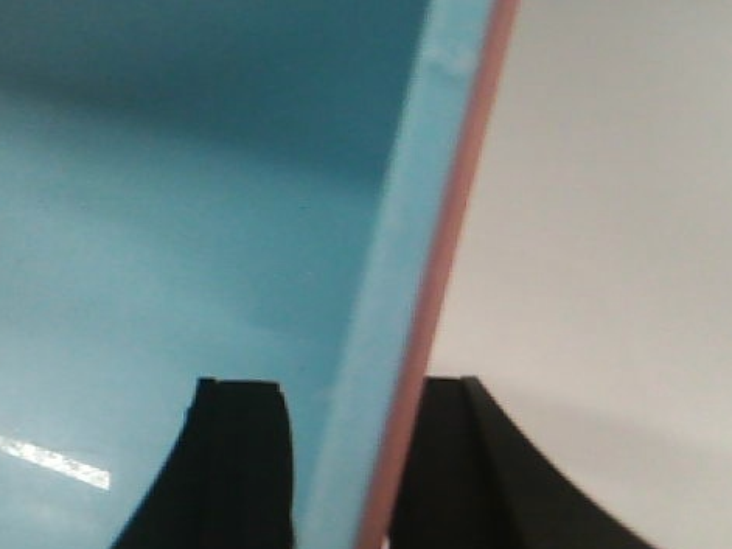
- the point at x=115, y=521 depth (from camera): 0.19 m
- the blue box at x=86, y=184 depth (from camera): 0.19 m
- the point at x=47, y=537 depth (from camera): 0.18 m
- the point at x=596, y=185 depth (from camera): 0.28 m
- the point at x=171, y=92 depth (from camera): 0.18 m
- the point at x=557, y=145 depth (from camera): 0.29 m
